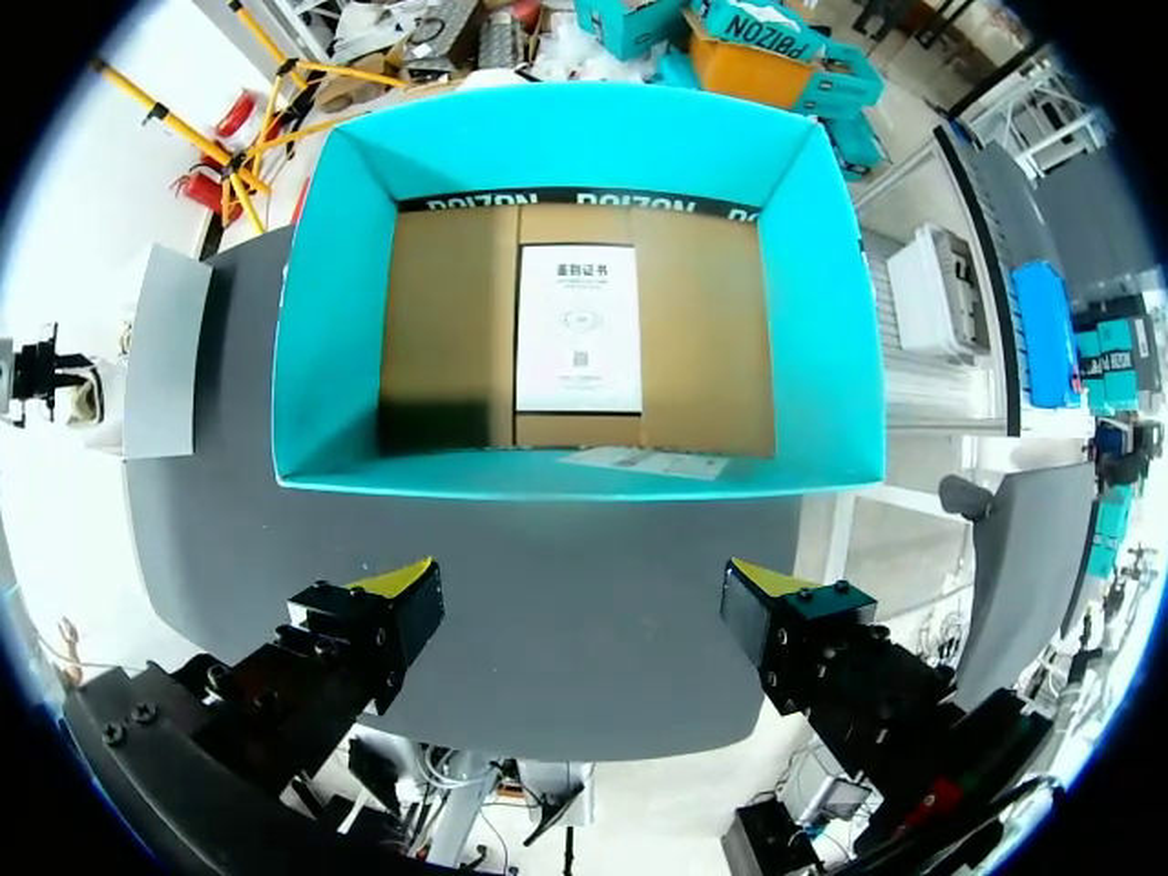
will need to grip the white paper card, how wide is it
4.4 inches
Looking at this photo, what's the depth of the white paper card?
13.6 inches
